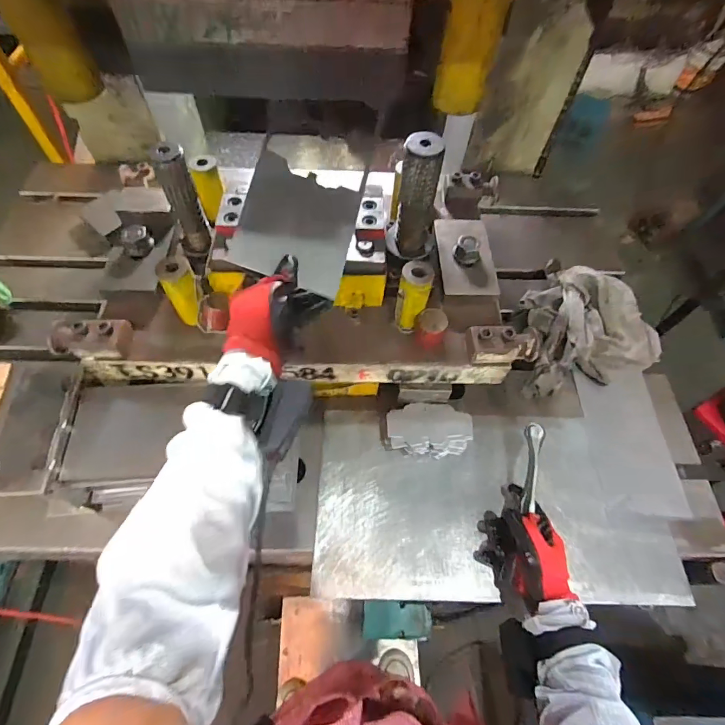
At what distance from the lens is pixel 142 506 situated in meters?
0.322

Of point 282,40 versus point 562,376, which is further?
point 562,376

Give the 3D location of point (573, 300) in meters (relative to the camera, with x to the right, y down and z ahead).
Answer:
(0.361, -0.105, 0.714)

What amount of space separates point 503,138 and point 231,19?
771 mm

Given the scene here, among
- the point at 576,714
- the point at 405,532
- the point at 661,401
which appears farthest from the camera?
the point at 661,401

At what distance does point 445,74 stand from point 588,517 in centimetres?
59.3

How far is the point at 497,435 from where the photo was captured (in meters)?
0.661

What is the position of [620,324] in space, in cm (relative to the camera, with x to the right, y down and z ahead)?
(44.9, -6.6, 72.6)

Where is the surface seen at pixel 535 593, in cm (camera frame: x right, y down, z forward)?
(20.0, 26.8, 48.2)

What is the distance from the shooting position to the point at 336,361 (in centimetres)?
59.3

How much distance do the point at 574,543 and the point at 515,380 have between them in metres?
0.254

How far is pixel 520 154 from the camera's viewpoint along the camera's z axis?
0.962 meters

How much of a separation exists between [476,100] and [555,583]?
0.502 meters

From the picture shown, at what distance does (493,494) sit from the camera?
616 mm

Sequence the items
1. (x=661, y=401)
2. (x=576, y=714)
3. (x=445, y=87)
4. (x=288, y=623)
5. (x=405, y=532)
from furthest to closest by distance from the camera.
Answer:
(x=288, y=623), (x=661, y=401), (x=405, y=532), (x=576, y=714), (x=445, y=87)

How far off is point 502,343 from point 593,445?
276mm

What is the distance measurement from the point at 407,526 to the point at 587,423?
34.5cm

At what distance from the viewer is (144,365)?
560 millimetres

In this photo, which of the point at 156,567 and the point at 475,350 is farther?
the point at 475,350

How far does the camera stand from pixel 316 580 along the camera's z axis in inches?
21.33

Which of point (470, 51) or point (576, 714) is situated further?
point (576, 714)

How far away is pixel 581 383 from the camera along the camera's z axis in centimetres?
70.1

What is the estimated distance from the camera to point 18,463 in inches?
18.80
